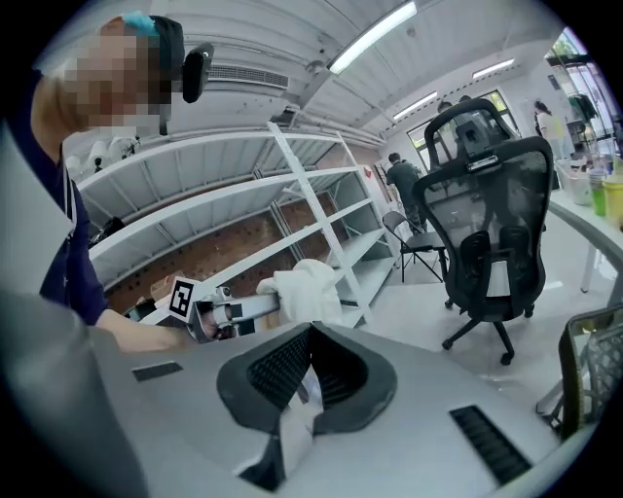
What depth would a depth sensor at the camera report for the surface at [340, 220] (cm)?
217.8 cm
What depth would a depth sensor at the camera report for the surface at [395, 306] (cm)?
122.5 cm
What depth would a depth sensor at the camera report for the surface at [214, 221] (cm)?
105.9 cm
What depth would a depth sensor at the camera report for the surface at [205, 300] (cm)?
19.1 cm
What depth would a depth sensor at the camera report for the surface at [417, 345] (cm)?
76.0 cm
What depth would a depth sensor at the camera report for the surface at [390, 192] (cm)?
352.2 cm
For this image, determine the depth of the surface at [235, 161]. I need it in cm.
109.6 cm
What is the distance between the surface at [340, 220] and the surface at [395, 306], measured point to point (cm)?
141.2 cm
